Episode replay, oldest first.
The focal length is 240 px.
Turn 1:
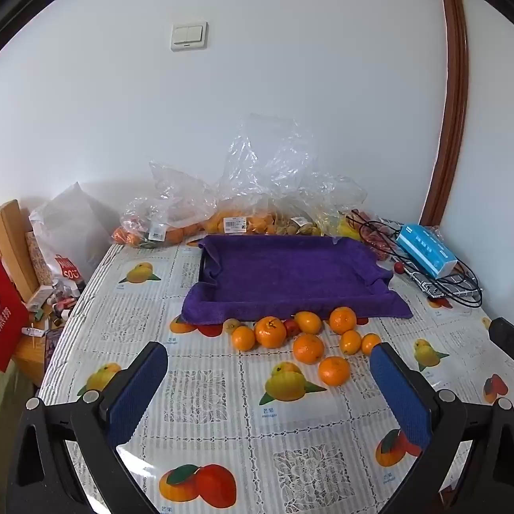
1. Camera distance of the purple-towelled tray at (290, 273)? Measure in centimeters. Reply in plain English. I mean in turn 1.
Relative to the camera, the purple-towelled tray at (290, 273) sits at a depth of 47.0 centimeters.
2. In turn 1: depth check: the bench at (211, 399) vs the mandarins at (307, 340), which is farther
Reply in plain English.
Between the bench at (211, 399) and the mandarins at (307, 340), the one lying at greater depth is the mandarins.
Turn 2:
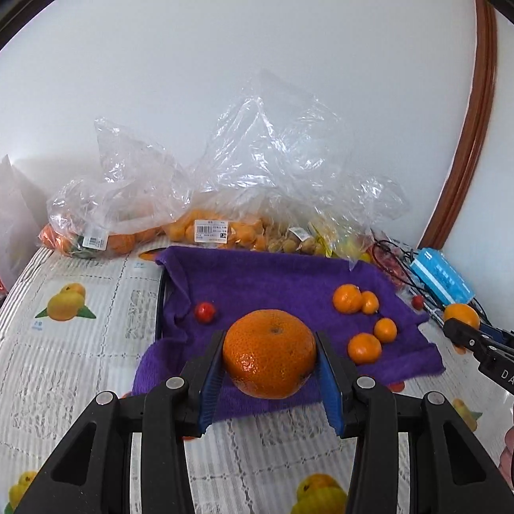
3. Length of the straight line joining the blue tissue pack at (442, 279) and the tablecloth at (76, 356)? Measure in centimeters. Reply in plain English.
As the crow flies, the blue tissue pack at (442, 279) to the tablecloth at (76, 356) is 60.1 centimeters.
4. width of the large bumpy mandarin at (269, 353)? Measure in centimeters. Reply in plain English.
To grasp the large bumpy mandarin at (269, 353), the gripper must open about 4.0 centimeters.
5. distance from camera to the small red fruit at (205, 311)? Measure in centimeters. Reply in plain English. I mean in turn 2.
From where the picture was taken, the small red fruit at (205, 311) is about 24.9 centimeters away.
